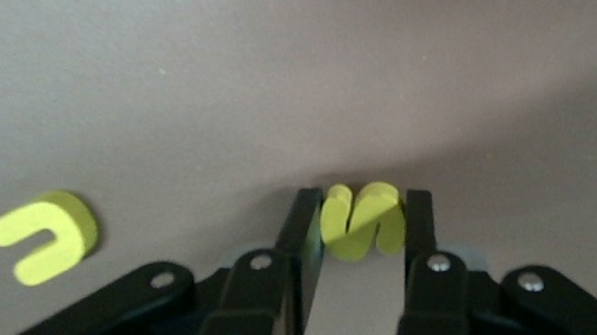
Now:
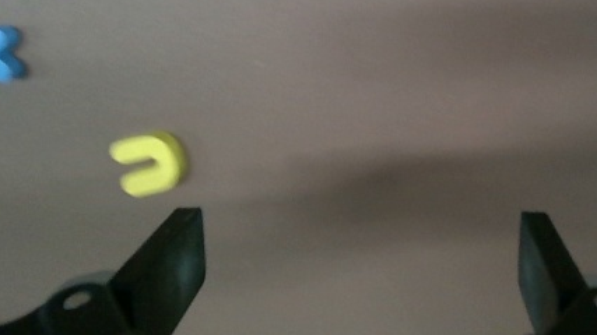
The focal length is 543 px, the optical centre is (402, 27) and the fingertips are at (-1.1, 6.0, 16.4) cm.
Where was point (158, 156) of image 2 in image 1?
[55, 225]
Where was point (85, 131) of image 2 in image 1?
out of view
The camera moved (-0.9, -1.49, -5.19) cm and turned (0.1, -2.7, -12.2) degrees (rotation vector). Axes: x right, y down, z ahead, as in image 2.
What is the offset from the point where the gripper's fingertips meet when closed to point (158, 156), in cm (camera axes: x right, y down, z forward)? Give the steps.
Match in image 1: (55, 225)
Lens distortion: small
Without the rotation = (55, 225) rotated by (-0.1, 2.7, 12.2) degrees = (57, 147)
Shift in x = 57 - 158 = -101 px
Pixels from centre = 57 - 402 = -345 px
Depth = (focal length * move right - pixels from centre * move ahead) / shift = (543 * (-0.9) - (-345) * (-5.19)) / (-101) = (-488.7 - 1790.55) / (-101) = -2279.25 / (-101) = 22.6 cm
Right of the camera = (x - centre x) * depth / focal length = (158 - 402) * 22.6 / 543 = -10.2 cm
Down from the camera = (y - centre y) * depth / focal length = (156 - 27) * 22.6 / 543 = 5.4 cm
Offset = (right, down, depth) - fingertips = (-10.2, 5.4, 22.6) - (-1.1, 6.0, 16.4) = (-9.1, -0.6, 6.2) cm
Would the fingertips close on that exact spot? no
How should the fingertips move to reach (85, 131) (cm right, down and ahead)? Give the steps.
Match in image 1: out of view, so can't triangulate
Depth ~ 22.6 cm
Right of the camera = (x - centre x) * depth / focal length = (85 - 402) * 22.6 / 543 = -13.2 cm
Down from the camera = (y - centre y) * depth / focal length = (131 - 27) * 22.6 / 543 = 4.3 cm
Offset = (right, down, depth) - fingertips = (-13.2, 4.3, 22.6) - (-1.1, 6.0, 16.4) = (-12.1, -1.7, 6.2) cm
Would the fingertips close on that exact spot? no
